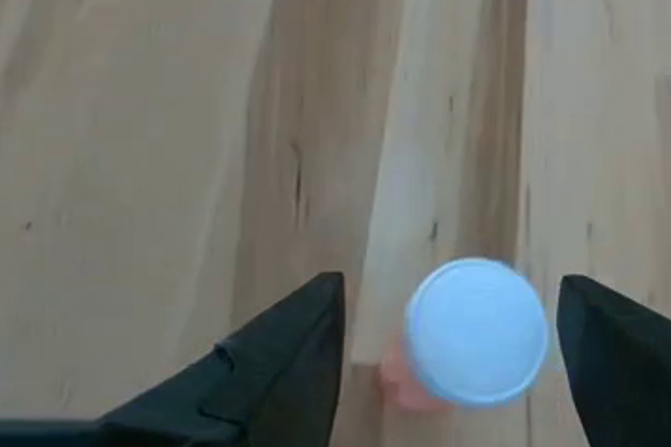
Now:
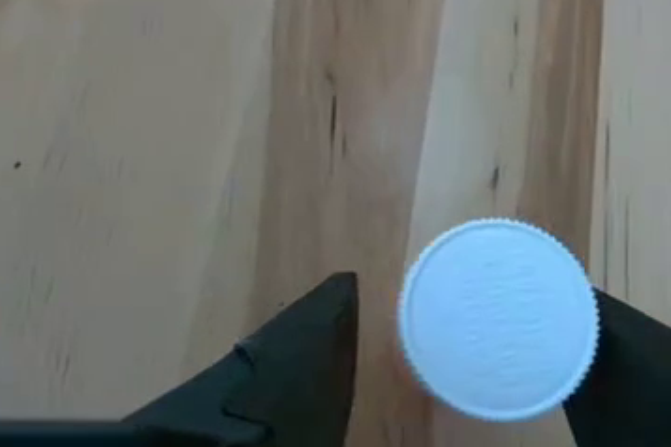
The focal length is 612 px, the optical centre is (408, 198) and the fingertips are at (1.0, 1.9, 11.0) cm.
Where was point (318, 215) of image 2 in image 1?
[285, 263]
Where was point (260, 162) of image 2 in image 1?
[236, 219]
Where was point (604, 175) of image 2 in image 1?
[525, 230]
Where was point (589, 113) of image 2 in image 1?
[512, 177]
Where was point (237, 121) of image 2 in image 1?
[217, 184]
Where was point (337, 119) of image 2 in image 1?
[302, 184]
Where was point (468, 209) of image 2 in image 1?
[412, 258]
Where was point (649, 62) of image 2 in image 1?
[562, 135]
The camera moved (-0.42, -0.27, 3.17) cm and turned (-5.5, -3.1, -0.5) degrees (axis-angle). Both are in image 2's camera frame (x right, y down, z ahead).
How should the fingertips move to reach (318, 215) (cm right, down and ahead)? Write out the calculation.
Same point in image 1: (285, 263)
Lens distortion: small, but there's too little parallax to triangulate reliably
Estimated depth ≈ 15.3 cm
Right of the camera = (x - centre x) × depth / focal length = (318 - 408) × 15.3 / 612 = -2.2 cm
Down from the camera = (y - centre y) × depth / focal length = (215 - 198) × 15.3 / 612 = 0.4 cm
Offset = (right, down, depth) - fingertips = (-2.2, 0.4, 15.3) - (1.0, 1.9, 11.0) = (-3.2, -1.5, 4.3) cm
Is that point where the fingertips would close? no
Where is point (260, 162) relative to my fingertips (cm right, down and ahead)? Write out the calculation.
Same point in image 1: (236, 219)
Lens distortion: small
Without the rotation = (236, 219) rotated by (5.5, 3.1, 0.5) degrees = (271, 159)
Parallax in x = 271 - 260 = 11 px
Pixels from centre = 271 - 408 = -137 px
Depth = (focal length × move right - pixels from centre × move ahead) / parallax = (612 × (-0.42) - (-137) × 3.17) / 11 = (-257.04 - (-434.29)) / 11 = 177.25 / 11 = 16.1 cm
Right of the camera = (x - centre x) × depth / focal length = (260 - 408) × 16.1 / 612 = -3.9 cm
Down from the camera = (y - centre y) × depth / focal length = (162 - 198) × 16.1 / 612 = -0.9 cm
Offset = (right, down, depth) - fingertips = (-3.9, -0.9, 16.1) - (1.0, 1.9, 11.0) = (-4.9, -2.8, 5.1) cm
Is that point where the fingertips would close? no
